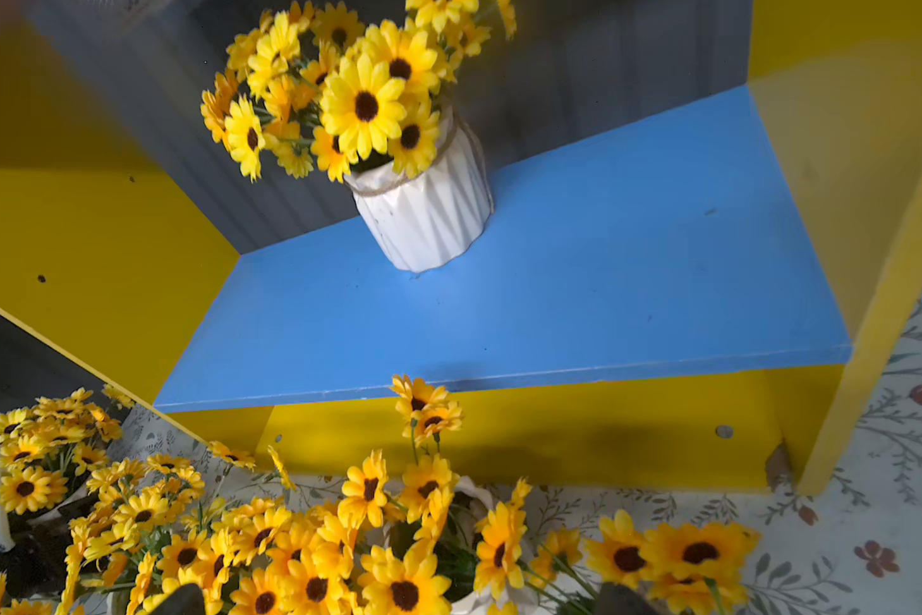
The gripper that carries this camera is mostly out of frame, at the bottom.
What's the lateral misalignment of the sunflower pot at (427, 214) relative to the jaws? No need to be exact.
right 1 centimetre
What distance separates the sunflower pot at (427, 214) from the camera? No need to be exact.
29 centimetres
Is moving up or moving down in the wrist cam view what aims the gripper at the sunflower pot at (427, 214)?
up
